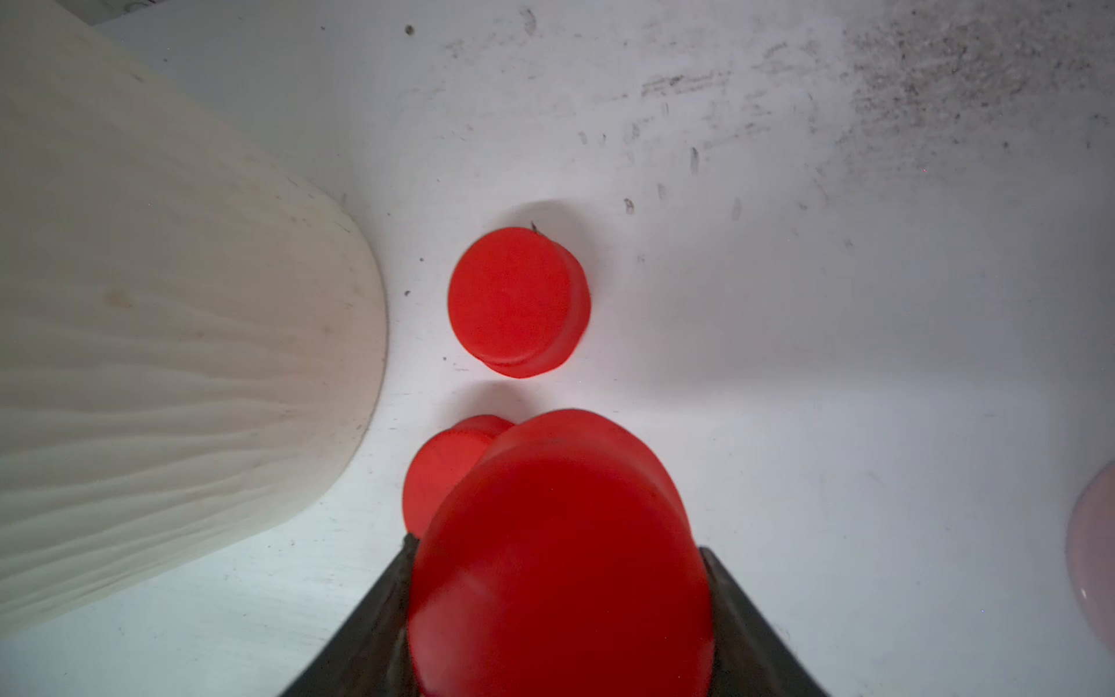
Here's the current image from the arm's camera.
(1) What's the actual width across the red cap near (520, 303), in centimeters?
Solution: Just about 6.9 cm.
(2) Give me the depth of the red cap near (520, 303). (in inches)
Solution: About 7.2 in.
